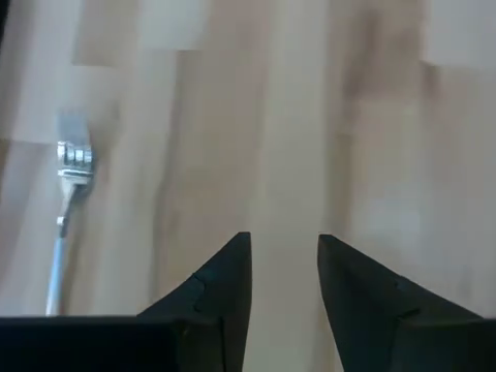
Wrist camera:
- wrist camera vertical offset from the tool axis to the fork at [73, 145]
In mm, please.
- I'd say 10 mm up.
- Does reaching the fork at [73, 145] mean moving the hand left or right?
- Easy: left.
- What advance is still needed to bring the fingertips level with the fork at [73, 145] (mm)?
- 108 mm or so.
